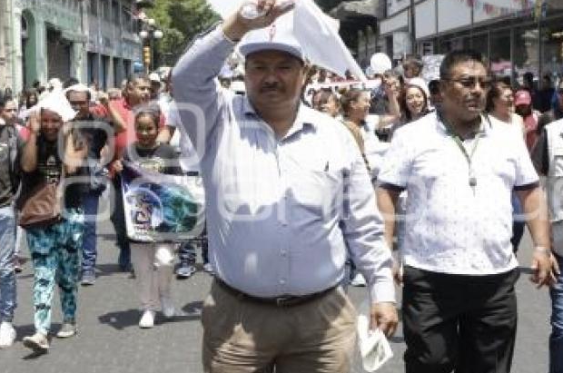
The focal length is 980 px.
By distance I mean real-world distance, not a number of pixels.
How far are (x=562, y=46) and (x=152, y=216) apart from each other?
59.1 feet

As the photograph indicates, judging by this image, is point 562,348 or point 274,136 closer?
point 274,136

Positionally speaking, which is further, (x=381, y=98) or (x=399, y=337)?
(x=381, y=98)

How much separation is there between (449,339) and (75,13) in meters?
40.6

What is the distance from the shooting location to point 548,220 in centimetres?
472

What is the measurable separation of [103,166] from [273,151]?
585cm

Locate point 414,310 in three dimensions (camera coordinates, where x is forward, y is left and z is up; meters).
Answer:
(4.27, -0.58, -0.54)

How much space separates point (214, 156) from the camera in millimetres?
3511

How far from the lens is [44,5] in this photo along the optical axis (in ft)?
118

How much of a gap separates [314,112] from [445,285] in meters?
1.06

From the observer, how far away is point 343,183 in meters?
3.63

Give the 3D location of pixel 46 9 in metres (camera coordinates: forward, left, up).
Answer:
(36.30, 8.61, 6.50)

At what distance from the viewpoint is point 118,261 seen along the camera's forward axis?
9.95 meters

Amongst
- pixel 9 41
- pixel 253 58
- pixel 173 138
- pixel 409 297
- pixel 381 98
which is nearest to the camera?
pixel 253 58

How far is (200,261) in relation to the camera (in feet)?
32.5

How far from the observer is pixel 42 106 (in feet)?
22.2

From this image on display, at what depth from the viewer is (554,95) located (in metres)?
18.8

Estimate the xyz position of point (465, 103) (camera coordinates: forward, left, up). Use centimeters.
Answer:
(429, -81, 36)

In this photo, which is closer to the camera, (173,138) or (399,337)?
(399,337)

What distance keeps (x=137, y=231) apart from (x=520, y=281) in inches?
135

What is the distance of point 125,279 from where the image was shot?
9130mm

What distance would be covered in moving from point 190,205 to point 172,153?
478 mm

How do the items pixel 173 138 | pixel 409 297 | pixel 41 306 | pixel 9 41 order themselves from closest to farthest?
pixel 409 297 → pixel 41 306 → pixel 173 138 → pixel 9 41
